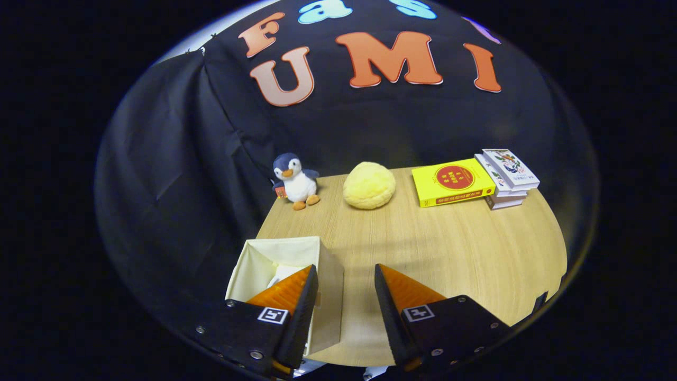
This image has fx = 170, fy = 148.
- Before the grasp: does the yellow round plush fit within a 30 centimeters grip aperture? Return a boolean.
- True
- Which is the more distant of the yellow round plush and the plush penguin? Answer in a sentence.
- Checking the yellow round plush against the plush penguin, the farther from the camera turns out to be the plush penguin.
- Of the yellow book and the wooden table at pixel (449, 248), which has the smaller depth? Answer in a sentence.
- Out of the yellow book and the wooden table, closest to the camera is the wooden table.
